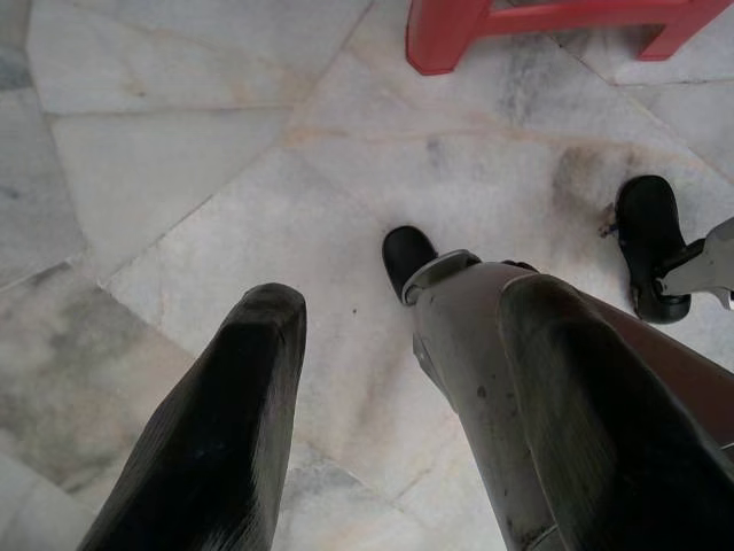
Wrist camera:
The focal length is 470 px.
Operator: Depth of point column 86, row 498 from the viewer?
[A] 0.696 m
[B] 0.383 m
[C] 1.266 m
Robot: A
Operator: Depth of point column 49, row 529 from the viewer?
[A] 0.708 m
[B] 0.357 m
Robot: A
Operator: Depth of point column 258, row 39 from the viewer?
[A] 0.600 m
[B] 0.351 m
Robot: A
Operator: Depth of point column 237, row 85 from the viewer?
[A] 0.303 m
[B] 2.442 m
[C] 1.218 m
[D] 0.608 m
Robot: D
Operator: Depth of point column 426, row 141 from the viewer?
[A] 0.430 m
[B] 0.614 m
Robot: B
Operator: Depth of point column 272, row 503 from the viewer?
[A] 0.072 m
[B] 0.042 m
Robot: A
Operator: What's the camera's distance to point column 609, row 339?
[A] 0.103 m
[B] 0.073 m
[C] 0.146 m
Robot: B
